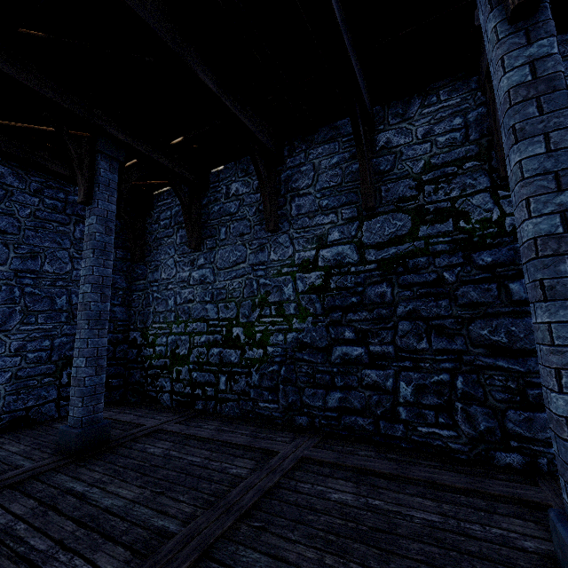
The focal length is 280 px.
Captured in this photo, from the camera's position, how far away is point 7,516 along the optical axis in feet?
9.55

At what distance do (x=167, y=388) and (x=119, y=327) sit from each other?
7.34 ft

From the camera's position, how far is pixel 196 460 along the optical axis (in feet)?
13.3

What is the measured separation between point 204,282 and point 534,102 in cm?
639

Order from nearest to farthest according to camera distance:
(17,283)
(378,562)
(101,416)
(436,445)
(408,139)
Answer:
1. (378,562)
2. (436,445)
3. (101,416)
4. (408,139)
5. (17,283)

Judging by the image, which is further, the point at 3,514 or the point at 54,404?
the point at 54,404

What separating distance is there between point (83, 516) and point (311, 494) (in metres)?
2.34

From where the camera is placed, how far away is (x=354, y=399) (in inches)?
185

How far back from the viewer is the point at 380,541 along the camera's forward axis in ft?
7.84

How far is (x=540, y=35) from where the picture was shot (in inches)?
85.7

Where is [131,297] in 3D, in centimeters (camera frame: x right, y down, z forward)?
(-436, 39, 813)

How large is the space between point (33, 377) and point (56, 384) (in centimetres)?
50

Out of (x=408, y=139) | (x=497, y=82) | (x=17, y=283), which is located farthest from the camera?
(x=17, y=283)

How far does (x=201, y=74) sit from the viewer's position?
416 centimetres

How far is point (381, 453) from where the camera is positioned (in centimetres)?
407

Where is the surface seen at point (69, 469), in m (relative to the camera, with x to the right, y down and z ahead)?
(-2.97, 2.56, 3.93)

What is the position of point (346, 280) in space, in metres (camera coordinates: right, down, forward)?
(1.17, -0.06, 5.32)

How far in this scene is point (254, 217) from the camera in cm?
656

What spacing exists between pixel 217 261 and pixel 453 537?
20.0ft

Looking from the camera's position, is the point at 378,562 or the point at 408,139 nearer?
the point at 378,562

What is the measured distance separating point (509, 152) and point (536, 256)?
904mm

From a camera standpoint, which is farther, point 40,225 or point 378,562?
point 40,225

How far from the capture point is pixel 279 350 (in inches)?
229
